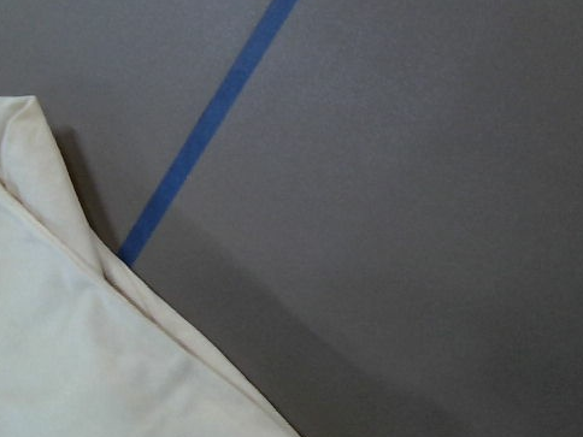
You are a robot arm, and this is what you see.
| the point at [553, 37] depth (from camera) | 186 millimeters |
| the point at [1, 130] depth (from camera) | 253 millimeters |
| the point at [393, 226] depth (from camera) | 196 millimeters |
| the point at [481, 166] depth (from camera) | 188 millimeters |
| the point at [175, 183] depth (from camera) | 235 millimeters |
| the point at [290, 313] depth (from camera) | 205 millimeters |
